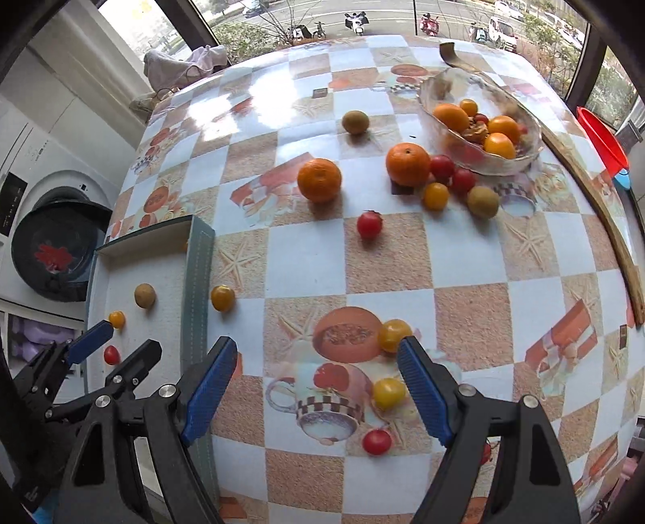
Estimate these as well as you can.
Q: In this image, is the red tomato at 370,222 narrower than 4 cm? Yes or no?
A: yes
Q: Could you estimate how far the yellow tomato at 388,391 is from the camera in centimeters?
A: 14.0 cm
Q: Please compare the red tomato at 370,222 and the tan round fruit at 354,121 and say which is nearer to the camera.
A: the red tomato
